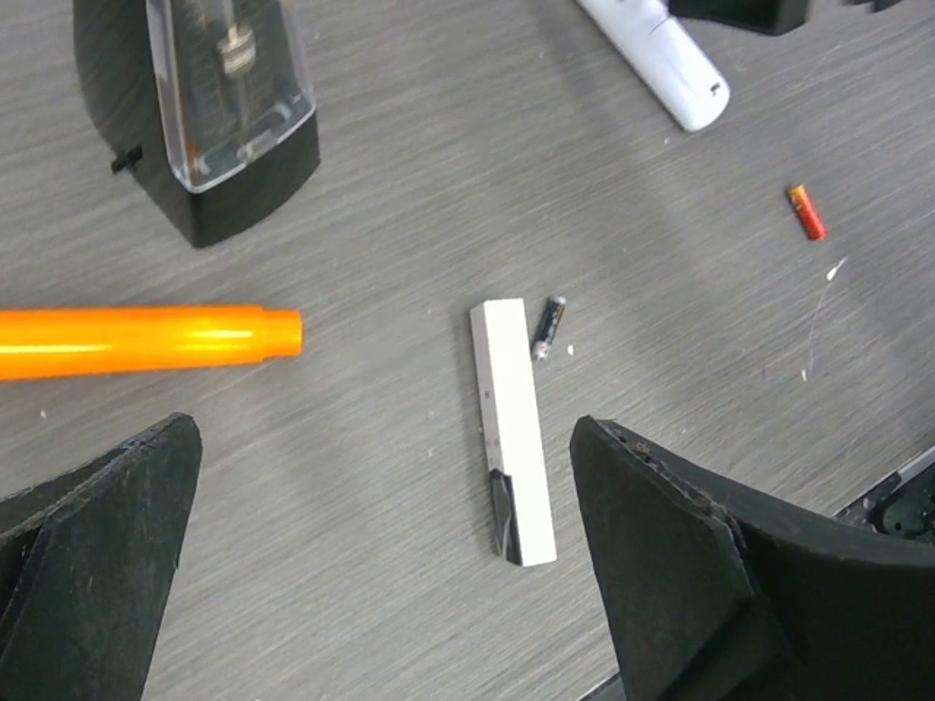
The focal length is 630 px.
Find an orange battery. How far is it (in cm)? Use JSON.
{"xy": [810, 218], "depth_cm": 46.4}
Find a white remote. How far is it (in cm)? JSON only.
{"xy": [646, 32], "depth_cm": 43.3}
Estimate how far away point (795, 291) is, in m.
0.461
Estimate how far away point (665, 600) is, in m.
0.101
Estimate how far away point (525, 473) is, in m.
0.358
